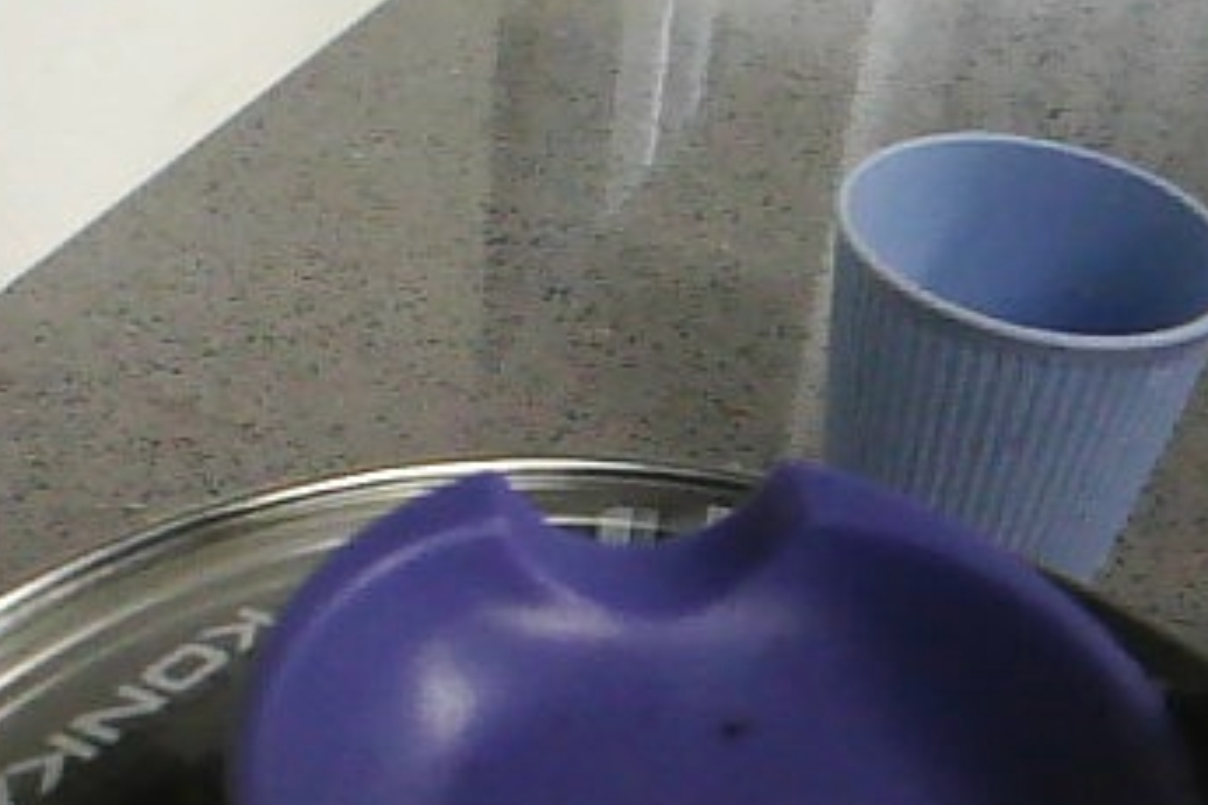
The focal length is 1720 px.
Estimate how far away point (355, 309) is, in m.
0.492
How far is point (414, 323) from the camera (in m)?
0.490
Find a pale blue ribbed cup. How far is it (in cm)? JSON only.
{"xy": [1038, 295], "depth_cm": 40.1}
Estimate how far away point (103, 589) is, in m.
0.180
